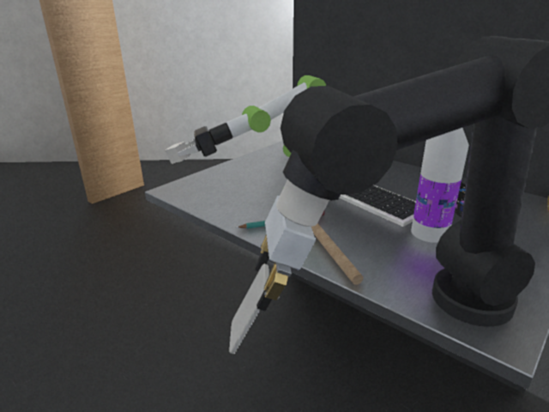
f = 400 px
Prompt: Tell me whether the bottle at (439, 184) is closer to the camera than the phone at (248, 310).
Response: nope

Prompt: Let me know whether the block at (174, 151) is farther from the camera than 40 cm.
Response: yep

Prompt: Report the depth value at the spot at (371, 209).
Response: It's 109.4 cm away.

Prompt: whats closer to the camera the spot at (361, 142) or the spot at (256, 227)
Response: Going with the spot at (361, 142).

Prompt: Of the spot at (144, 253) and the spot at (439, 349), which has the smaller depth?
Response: It's the spot at (439, 349).

